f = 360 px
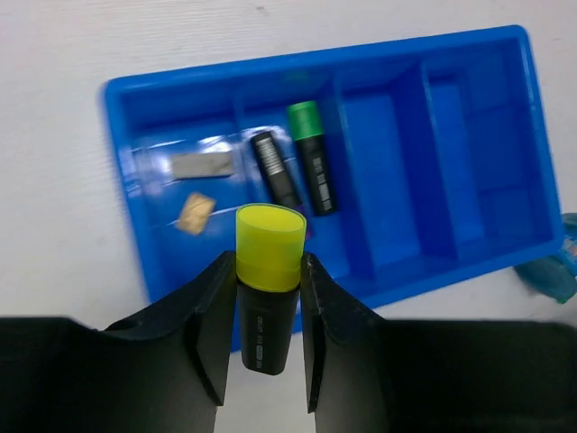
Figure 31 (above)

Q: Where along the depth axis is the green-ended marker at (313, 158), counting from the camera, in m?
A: About 0.330 meters
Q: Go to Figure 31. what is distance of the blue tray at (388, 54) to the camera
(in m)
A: About 0.273 meters
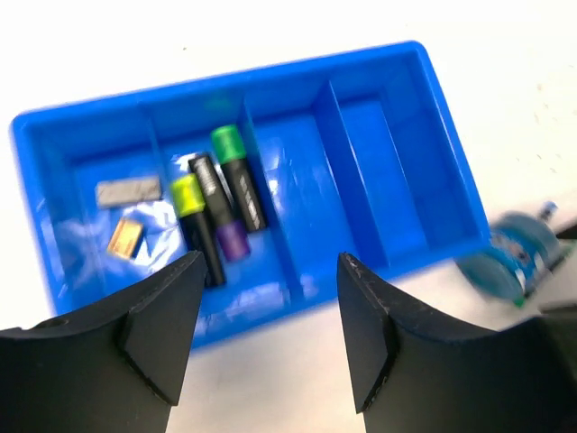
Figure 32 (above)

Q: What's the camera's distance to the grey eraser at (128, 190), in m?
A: About 0.323 meters
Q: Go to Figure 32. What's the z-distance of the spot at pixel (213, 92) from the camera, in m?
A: About 0.288 meters
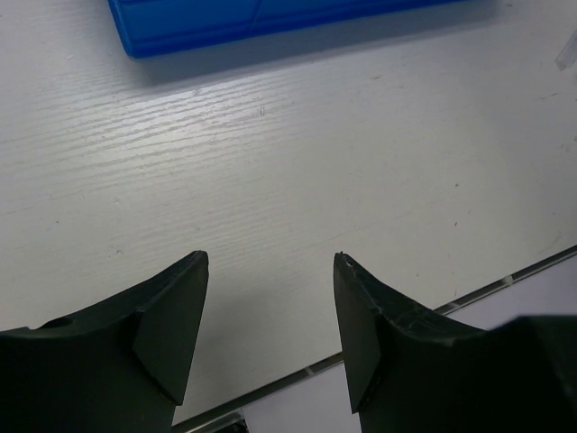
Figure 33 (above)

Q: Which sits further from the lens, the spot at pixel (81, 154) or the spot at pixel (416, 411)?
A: The spot at pixel (81, 154)
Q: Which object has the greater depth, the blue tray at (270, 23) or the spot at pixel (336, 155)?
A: The spot at pixel (336, 155)
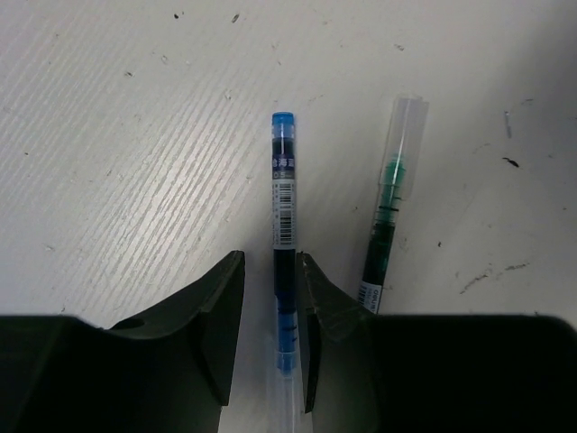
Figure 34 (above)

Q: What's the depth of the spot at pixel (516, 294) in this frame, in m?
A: About 0.167 meters
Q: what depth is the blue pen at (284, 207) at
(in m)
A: About 0.154 meters
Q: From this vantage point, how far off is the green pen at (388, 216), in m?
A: About 0.155 meters
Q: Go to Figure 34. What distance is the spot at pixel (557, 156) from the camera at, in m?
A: About 0.165 meters
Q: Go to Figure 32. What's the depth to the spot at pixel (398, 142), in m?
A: About 0.390 meters
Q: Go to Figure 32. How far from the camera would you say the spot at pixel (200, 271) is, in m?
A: About 0.145 meters
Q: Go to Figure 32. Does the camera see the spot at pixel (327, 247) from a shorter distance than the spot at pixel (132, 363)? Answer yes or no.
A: No
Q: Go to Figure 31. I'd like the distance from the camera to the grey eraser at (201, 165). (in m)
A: About 0.311 meters
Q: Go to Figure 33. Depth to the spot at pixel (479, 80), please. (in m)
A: About 0.320 meters
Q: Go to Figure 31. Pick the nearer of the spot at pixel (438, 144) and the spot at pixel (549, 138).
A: The spot at pixel (438, 144)
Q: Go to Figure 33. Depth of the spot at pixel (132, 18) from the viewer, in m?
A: About 0.189 meters
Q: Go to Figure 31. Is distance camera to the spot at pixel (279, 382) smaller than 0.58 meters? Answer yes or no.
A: Yes
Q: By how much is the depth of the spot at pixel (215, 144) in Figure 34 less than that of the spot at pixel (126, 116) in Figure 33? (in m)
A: 0.085 meters
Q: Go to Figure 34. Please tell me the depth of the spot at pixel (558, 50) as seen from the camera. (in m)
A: About 0.162 meters
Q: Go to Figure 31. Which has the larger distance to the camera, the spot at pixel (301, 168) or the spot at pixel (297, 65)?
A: The spot at pixel (301, 168)
